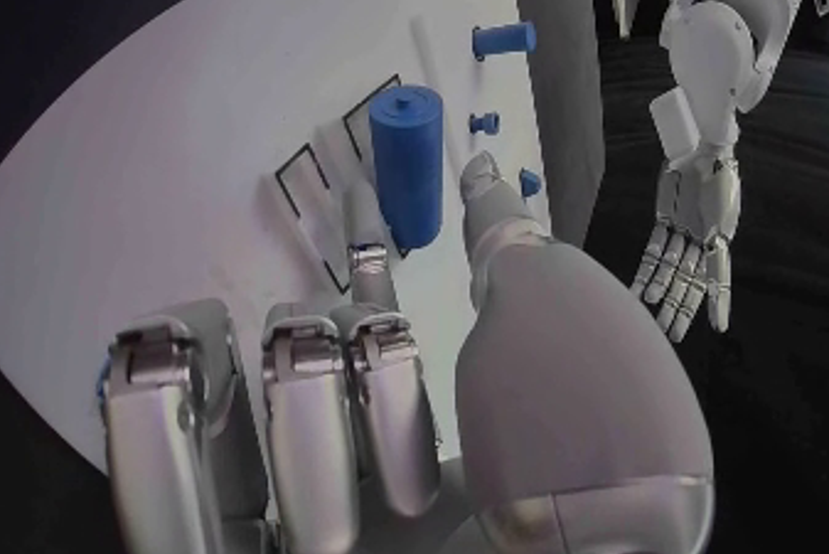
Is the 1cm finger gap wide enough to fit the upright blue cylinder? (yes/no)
no
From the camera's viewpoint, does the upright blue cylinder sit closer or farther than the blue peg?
closer
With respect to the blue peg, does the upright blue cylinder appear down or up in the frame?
down
